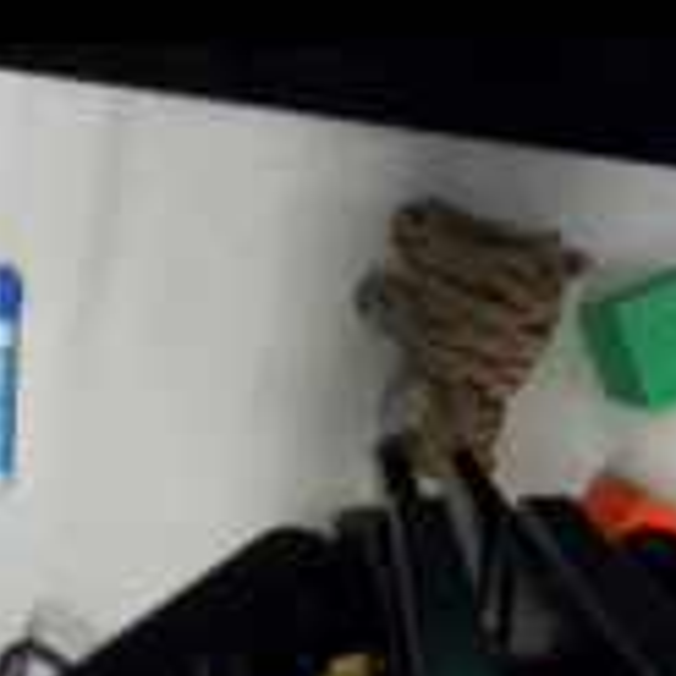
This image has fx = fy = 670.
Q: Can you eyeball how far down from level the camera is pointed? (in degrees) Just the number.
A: 89
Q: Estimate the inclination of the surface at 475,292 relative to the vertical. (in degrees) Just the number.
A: 65
